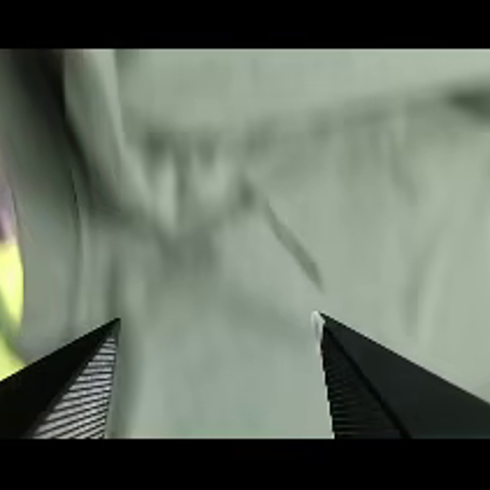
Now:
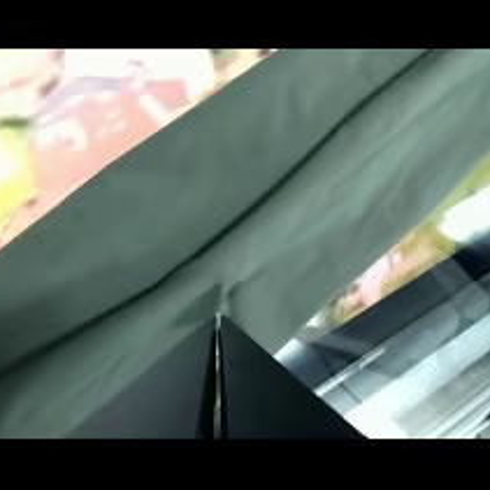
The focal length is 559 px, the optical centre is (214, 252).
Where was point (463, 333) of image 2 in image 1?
out of view
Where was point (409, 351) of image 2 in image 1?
out of view
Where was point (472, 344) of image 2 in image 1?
out of view
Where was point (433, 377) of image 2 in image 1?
out of view
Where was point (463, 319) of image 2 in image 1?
out of view
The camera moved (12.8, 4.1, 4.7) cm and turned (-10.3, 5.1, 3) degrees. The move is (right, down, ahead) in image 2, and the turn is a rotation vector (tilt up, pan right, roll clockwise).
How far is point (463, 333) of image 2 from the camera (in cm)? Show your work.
Same point in image 1: out of view, so can't triangulate
Depth by eye: about 51.0 cm
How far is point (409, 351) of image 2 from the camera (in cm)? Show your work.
Same point in image 1: out of view, so can't triangulate
Depth by eye: about 48.6 cm
